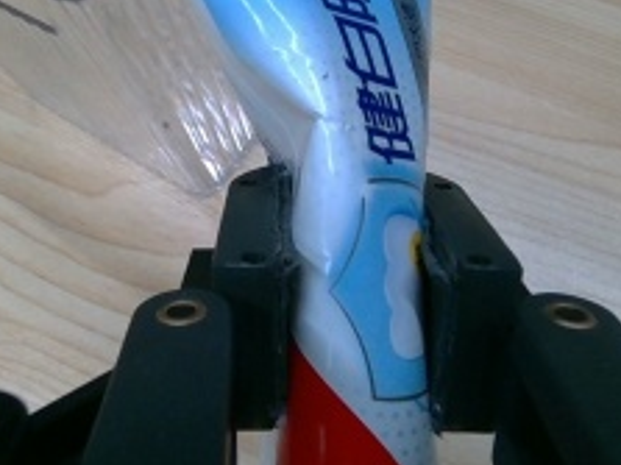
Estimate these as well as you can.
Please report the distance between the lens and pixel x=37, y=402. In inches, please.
Pixel x=37, y=402 sits about 7.8 inches away.
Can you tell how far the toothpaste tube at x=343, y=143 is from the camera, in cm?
The toothpaste tube at x=343, y=143 sits about 8.3 centimetres away.
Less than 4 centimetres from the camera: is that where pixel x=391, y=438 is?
No
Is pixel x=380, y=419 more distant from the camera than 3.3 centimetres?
Yes
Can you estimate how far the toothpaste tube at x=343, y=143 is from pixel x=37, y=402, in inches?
Best guess: 6.4 inches.
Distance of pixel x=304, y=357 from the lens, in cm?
Roughly 8.2 centimetres from the viewpoint.
